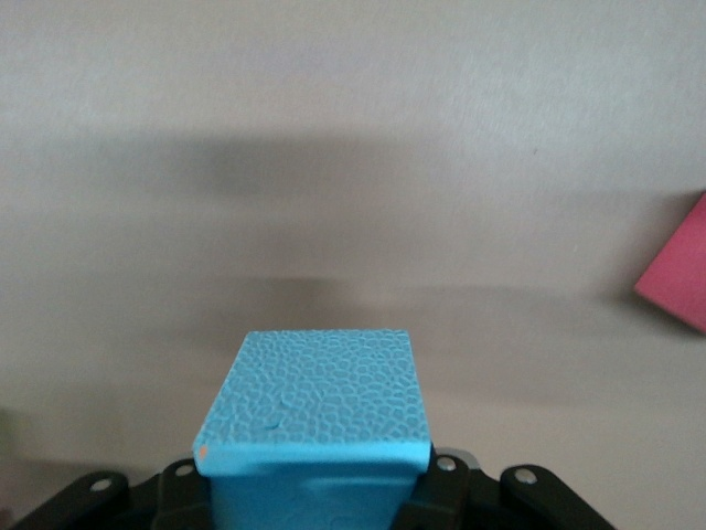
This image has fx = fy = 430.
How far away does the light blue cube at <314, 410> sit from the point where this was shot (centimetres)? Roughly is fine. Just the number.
11
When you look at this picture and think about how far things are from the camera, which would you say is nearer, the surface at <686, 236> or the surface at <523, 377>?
surface at <686, 236>
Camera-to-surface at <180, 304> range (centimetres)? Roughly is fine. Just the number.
25
